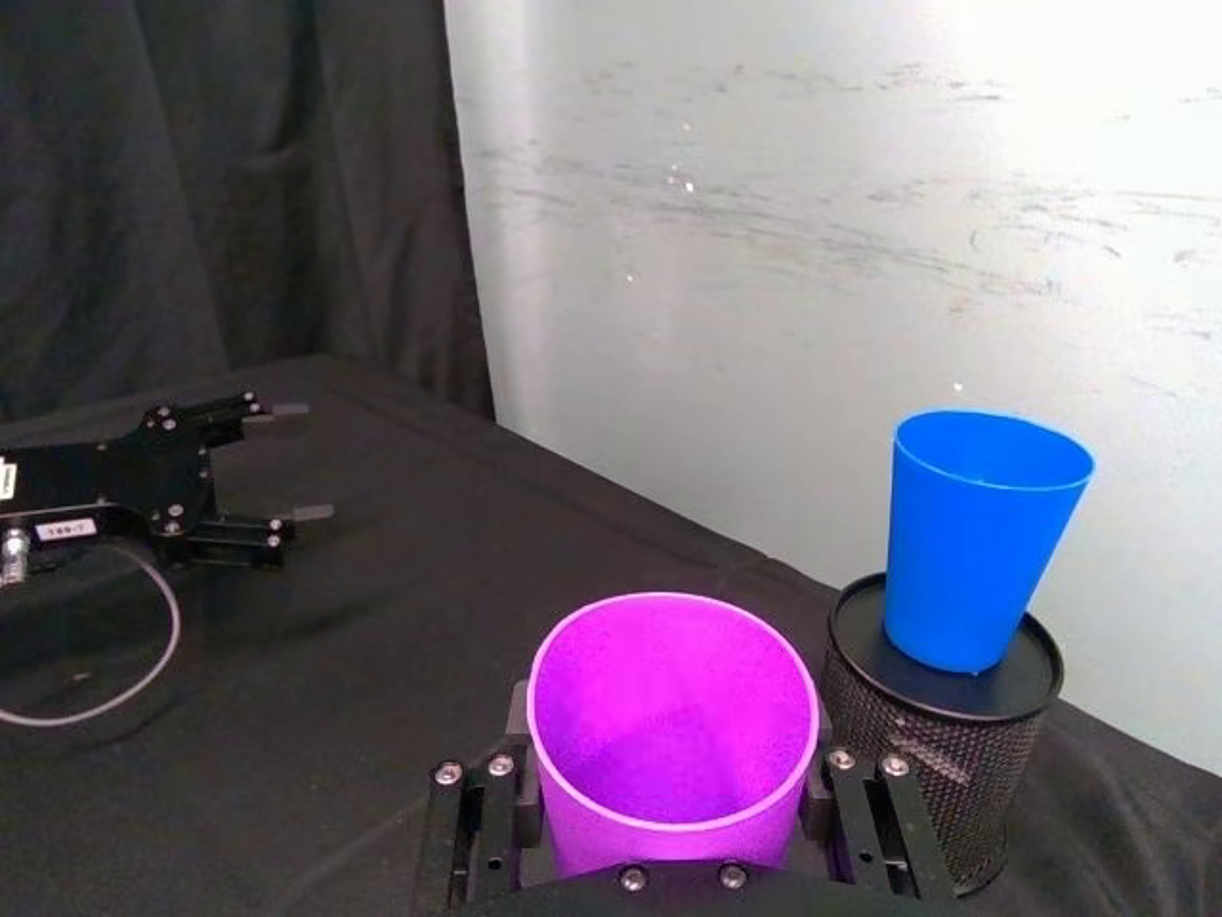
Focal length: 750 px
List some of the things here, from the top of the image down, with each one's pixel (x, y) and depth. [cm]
blue plastic cup: [982, 503], 23.5 cm
black mesh container: [969, 740], 25.5 cm

